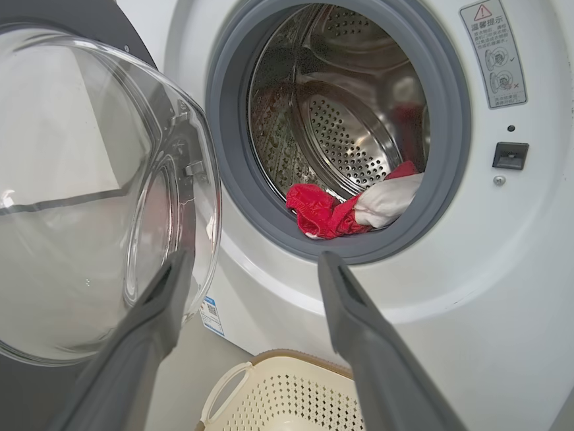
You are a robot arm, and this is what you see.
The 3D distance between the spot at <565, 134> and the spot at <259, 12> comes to 29 cm.
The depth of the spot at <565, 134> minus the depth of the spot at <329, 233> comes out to -23 cm.
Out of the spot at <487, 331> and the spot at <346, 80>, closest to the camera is the spot at <487, 331>.
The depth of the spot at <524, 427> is 36 cm.
